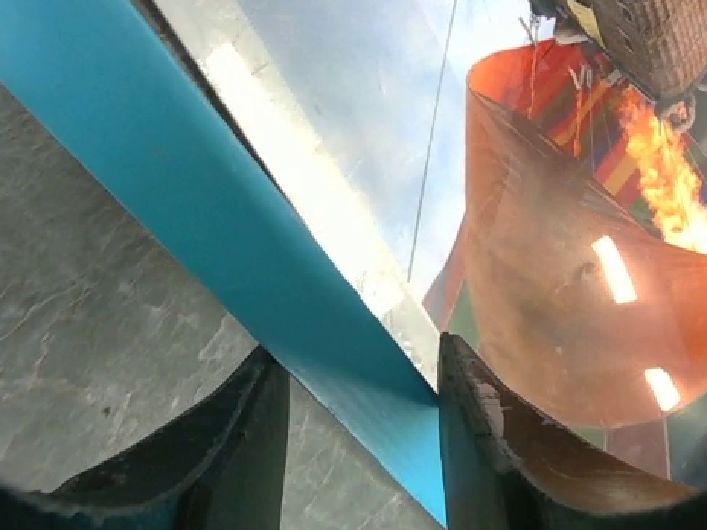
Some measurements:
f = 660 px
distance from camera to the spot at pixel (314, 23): 164 mm
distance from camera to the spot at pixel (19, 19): 88 mm
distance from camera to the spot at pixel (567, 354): 231 mm
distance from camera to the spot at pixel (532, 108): 196 mm
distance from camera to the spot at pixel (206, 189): 106 mm
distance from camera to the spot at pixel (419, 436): 151 mm
